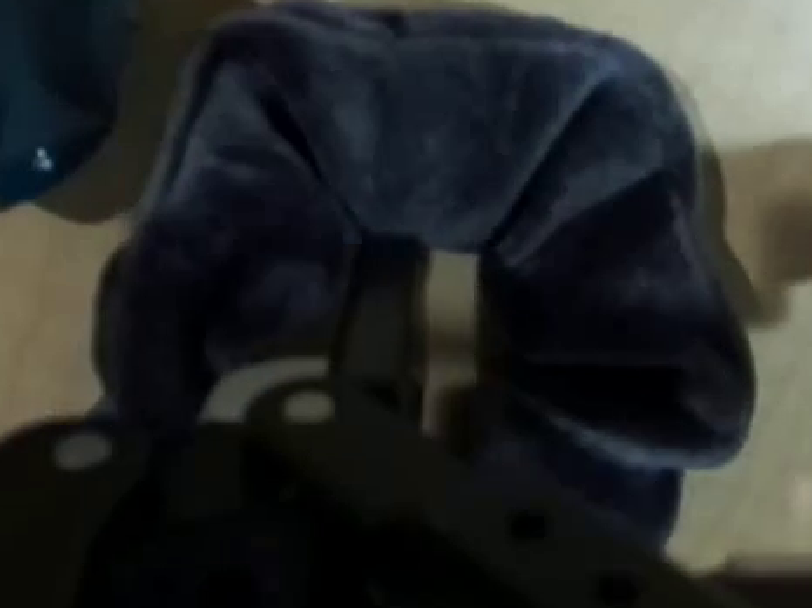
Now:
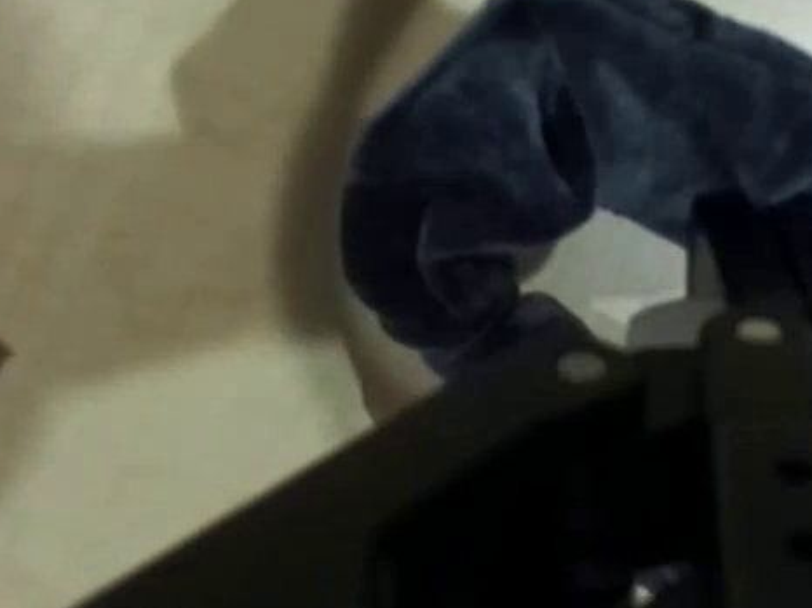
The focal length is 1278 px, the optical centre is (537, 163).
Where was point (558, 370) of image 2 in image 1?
on the gripper
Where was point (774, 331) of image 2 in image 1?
on the gripper
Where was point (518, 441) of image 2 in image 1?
on the gripper
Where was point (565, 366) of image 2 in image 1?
on the gripper
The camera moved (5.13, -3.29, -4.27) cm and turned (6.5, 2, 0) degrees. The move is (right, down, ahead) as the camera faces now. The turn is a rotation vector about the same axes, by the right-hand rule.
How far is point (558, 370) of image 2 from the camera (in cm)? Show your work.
Same point in image 1: it moves with the camera, so can't triangulate
Estimated depth ≈ 11.9 cm
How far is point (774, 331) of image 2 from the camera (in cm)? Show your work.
Same point in image 1: it moves with the camera, so can't triangulate
Estimated depth ≈ 12.8 cm
